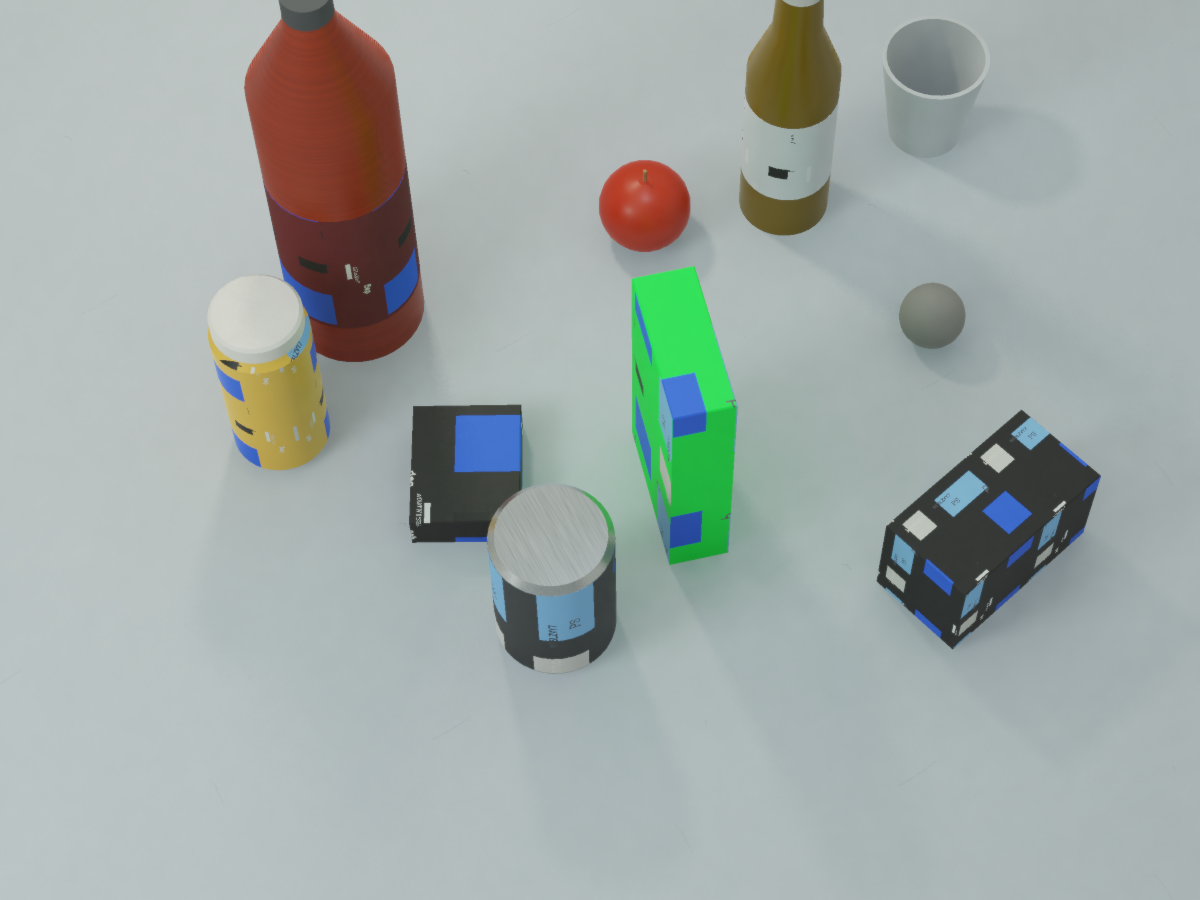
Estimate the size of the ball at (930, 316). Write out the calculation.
Real span ~ 4.2 cm
Opposite edges: (899, 316), (965, 316)
Apparent span = 965 - 899 = 66 px
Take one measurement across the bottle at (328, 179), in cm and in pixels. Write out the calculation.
Real span ~ 8.6 cm
Opposite edges: (264, 188), (407, 169)
Apparent span = sqrt((407 - 264)**2 + (188 - 169)**2) = 144 px
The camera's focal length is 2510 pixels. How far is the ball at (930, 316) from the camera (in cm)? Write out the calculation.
Distance from the camera = focal length * real span / apparent span = 2510 * 4.2 / 66 = 159.7 cm
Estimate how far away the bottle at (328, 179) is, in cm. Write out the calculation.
Distance from the camera = focal length * real span / apparent span = 2510 * 8.6 / 144 = 149.9 cm
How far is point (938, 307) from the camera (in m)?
1.605
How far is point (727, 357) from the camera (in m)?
1.637
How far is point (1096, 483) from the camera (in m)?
1.510
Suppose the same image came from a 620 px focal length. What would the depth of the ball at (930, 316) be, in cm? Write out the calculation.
Distance from the camera = focal length * real span / apparent span = 620 * 4.2 / 66 = 39.5 cm
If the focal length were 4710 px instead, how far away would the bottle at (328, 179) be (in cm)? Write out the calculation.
Distance from the camera = focal length * real span / apparent span = 4710 * 8.6 / 144 = 281.3 cm
